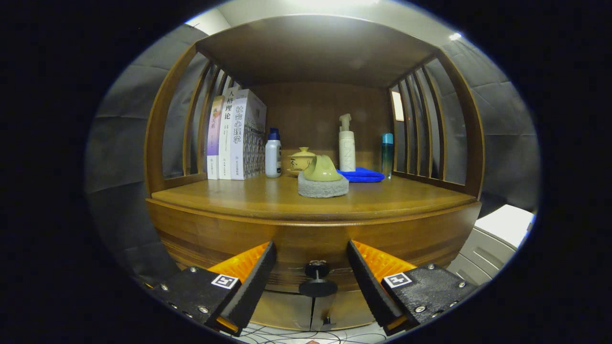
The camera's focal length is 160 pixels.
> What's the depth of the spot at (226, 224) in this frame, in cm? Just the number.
14.3
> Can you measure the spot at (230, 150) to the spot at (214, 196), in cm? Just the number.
17.4
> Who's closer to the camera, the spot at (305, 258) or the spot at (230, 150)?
spot at (305, 258)
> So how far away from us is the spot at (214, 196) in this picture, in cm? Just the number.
19.1
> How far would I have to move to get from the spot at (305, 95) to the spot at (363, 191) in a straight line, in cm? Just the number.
42.3
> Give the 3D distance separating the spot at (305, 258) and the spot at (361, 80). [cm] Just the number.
57.3
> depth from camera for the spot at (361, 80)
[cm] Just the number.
40.7
